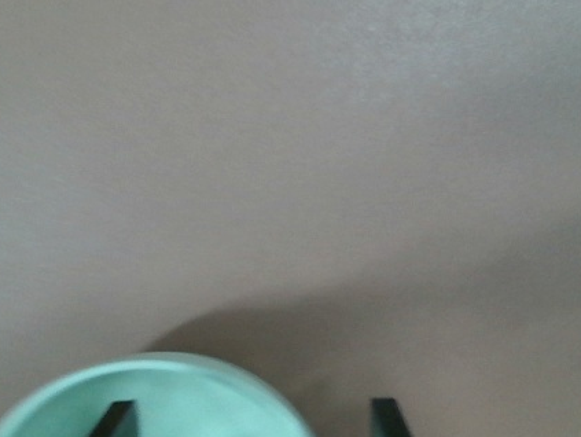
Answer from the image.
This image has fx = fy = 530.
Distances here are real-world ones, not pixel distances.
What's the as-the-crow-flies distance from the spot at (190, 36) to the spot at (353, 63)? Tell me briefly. About 70 millimeters.
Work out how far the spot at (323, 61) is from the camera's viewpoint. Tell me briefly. 226 millimeters.
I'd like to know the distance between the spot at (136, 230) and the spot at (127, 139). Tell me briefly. Close to 40 millimeters.
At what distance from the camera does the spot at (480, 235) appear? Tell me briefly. It's 230 millimeters away.
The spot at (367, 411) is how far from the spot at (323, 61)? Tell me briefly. ~155 millimeters
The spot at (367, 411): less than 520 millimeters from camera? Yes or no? yes
